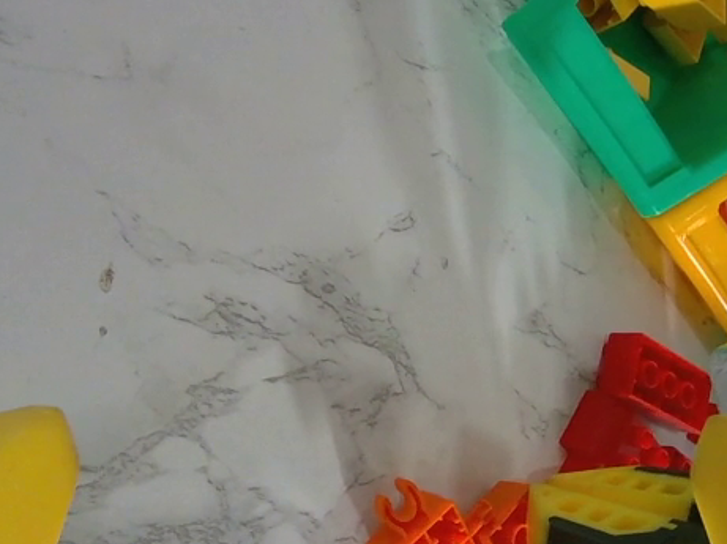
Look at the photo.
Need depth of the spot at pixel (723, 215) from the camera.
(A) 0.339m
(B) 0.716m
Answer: (A) 0.339m
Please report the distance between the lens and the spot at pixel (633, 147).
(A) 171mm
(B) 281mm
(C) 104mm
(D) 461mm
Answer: (B) 281mm
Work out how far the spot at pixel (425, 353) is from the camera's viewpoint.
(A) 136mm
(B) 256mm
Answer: (B) 256mm
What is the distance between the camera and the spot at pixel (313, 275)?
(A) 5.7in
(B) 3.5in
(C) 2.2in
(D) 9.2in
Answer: (D) 9.2in
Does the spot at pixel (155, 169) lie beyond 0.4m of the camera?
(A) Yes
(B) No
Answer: (B) No
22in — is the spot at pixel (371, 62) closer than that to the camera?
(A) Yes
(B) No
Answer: (A) Yes
